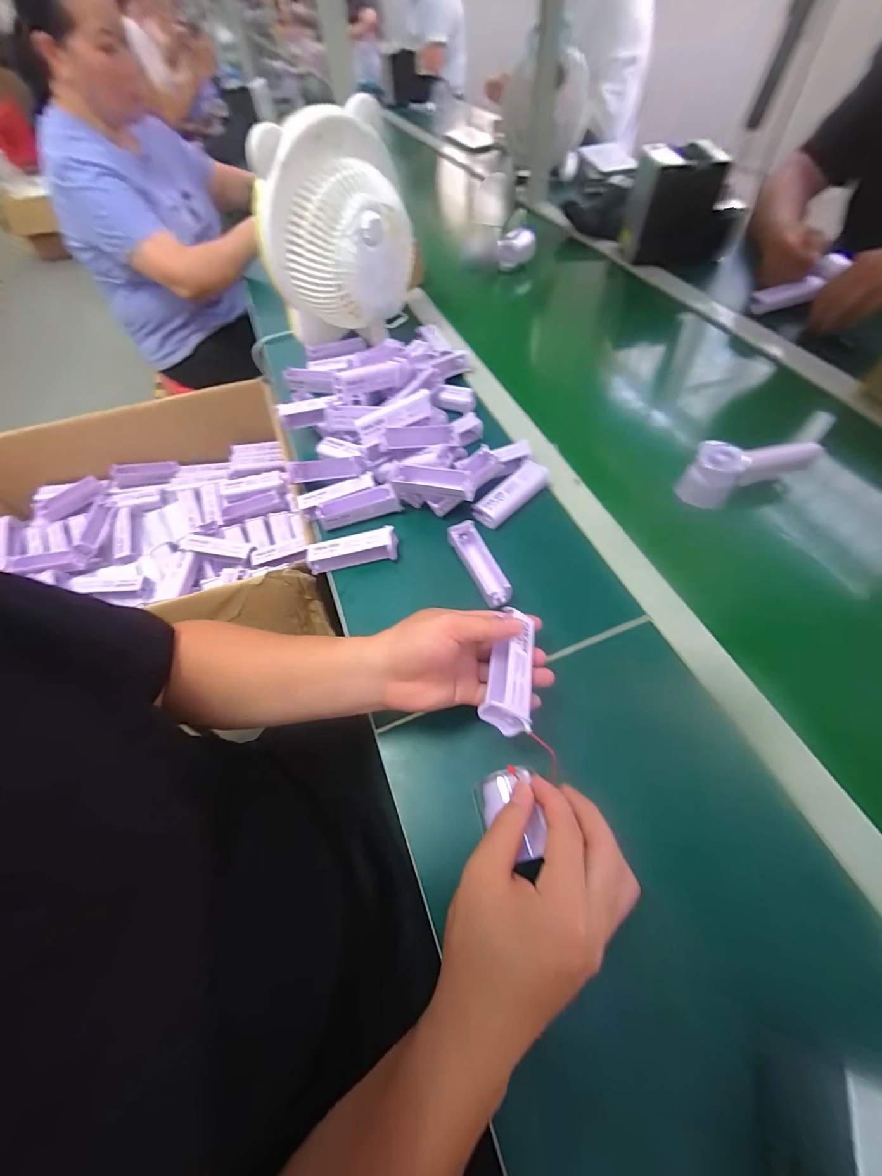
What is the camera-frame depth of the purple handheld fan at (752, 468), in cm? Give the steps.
Edges: (674, 490), (822, 447)
Actual size across the view ≈ 18.5 cm
Apparent size = √((822 - 674)² + (490 - 447)²) = 154 px
Focal length ≈ 410 px
Depth = focal length × actual size / apparent size = 410 × 18.5 / 154 = 49.3 cm
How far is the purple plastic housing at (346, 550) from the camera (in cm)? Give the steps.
Edges: (306, 558), (398, 541)
Actual size across the view ≈ 11.1 cm
Apparent size = √((398 - 306)² + (558 - 541)²) = 94 px
Depth = focal length × actual size / apparent size = 410 × 11.1 / 94 = 48.4 cm
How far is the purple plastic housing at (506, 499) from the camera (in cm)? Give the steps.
Edges: (478, 522), (544, 466)
Actual size across the view ≈ 10.6 cm
Apparent size = √((544 - 478)² + (522 - 466)²) = 87 px
Depth = focal length × actual size / apparent size = 410 × 10.6 / 87 = 50.0 cm
